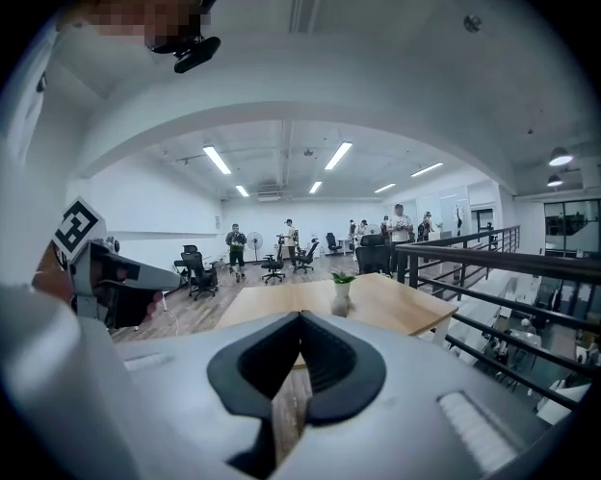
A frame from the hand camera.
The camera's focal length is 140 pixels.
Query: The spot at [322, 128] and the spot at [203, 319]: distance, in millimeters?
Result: Best guess: 4511 mm.
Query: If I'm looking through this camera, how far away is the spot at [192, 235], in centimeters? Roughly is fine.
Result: Close to 389 cm.
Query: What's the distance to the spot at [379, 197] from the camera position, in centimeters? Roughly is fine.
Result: I'd say 650 cm.
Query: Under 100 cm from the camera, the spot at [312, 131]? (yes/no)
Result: No.
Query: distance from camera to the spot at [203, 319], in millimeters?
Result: Looks like 1848 mm.
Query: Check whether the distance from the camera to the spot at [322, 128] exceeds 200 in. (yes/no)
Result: No.
